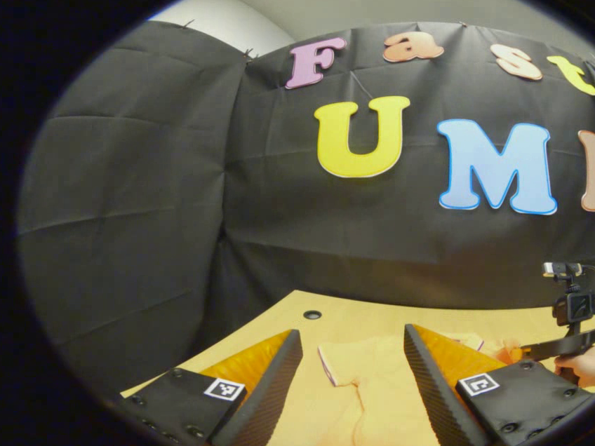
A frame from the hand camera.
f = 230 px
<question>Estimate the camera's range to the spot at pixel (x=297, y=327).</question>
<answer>56.0 centimetres, roughly.</answer>
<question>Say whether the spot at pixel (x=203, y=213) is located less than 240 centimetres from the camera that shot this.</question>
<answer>Yep.</answer>
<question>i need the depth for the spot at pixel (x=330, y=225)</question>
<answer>Maybe 75.0 centimetres.</answer>
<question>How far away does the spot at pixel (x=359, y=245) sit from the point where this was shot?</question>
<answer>69.8 centimetres.</answer>
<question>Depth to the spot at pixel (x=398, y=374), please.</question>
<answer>Its depth is about 32.3 centimetres.</answer>
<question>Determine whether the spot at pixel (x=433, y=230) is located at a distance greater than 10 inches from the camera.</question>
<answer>Yep.</answer>
